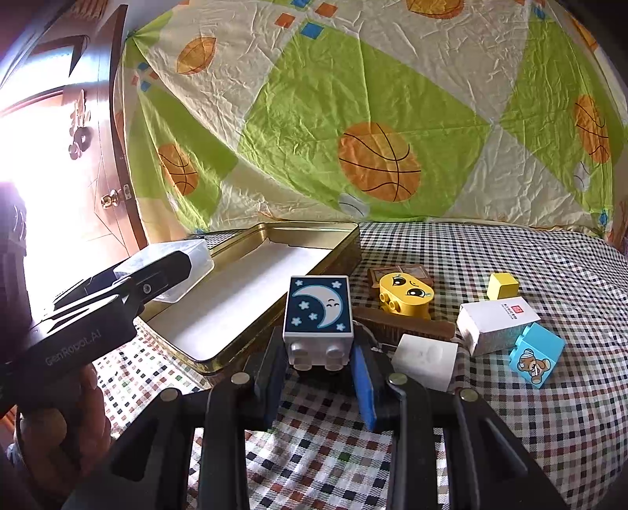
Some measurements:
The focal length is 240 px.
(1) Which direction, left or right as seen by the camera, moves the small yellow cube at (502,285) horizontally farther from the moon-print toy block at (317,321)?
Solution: right
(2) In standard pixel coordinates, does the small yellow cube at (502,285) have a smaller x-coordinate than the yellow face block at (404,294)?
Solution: no
